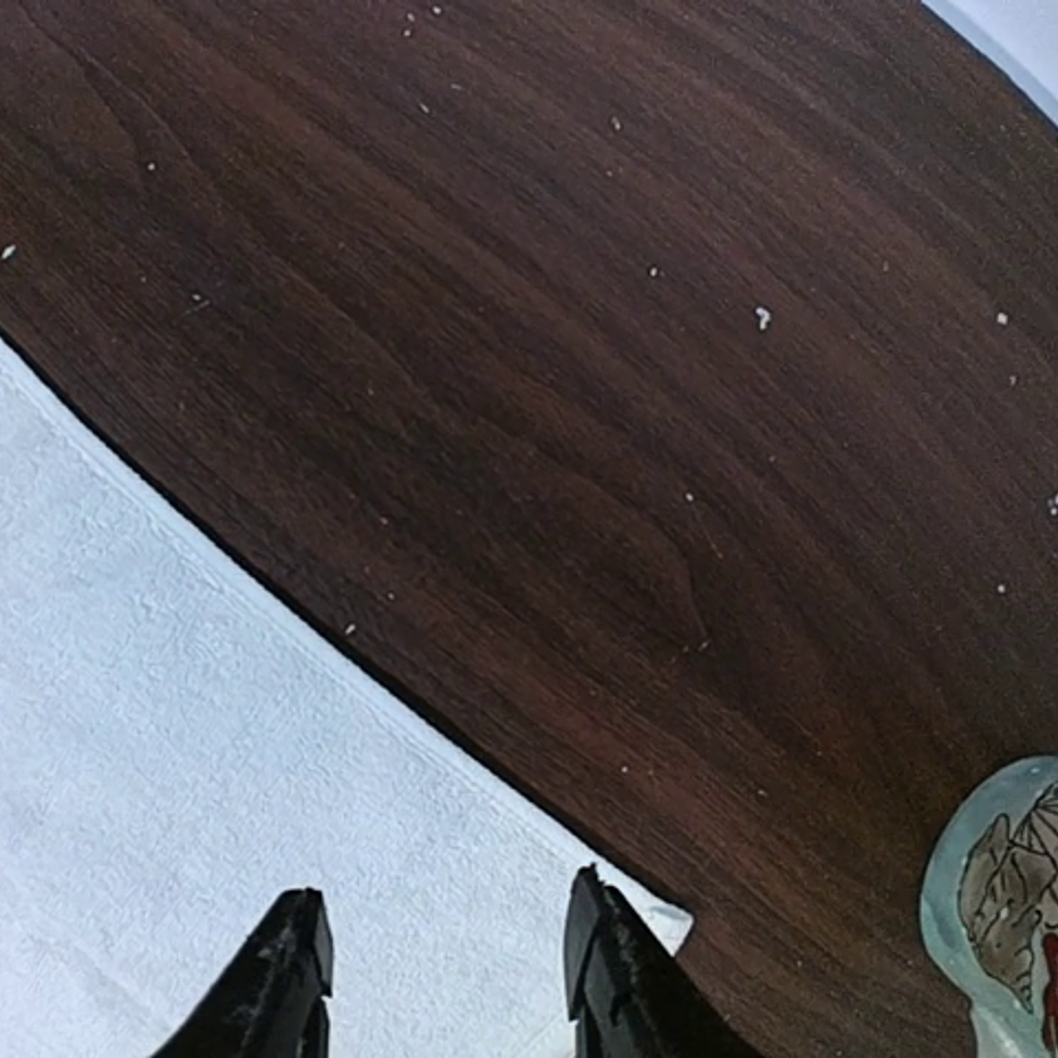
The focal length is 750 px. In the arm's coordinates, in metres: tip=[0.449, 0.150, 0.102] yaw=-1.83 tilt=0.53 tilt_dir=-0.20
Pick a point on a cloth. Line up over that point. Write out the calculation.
Cloth: pixel (38, 750)
Where the gripper would land: (462, 783)
Error right in the picture ~ -0.120 m
Error up in the picture ~ 0.002 m
Picture right, in the arm's axes = (cos(yaw), sin(yaw)) = (cos(-1.83), sin(-1.83)) = (-0.256, -0.967)
Picture up, in the arm's axes = (-sin(yaw), cos(yaw)) = (0.967, -0.256)
Move = error right * picture right + error up * picture up = -0.120 * (-0.256, -0.967) + 0.002 * (0.967, -0.256) = (0.033, 0.116) m
New position = tip + move = (0.449, 0.150) + (0.033, 0.116) = (0.482, 0.266) m
Length of the move = sqrt(0.033**2 + 0.116**2) = 0.121 m
Lined up already (within 0.02 m)? 0.121 >= 0.02, so no
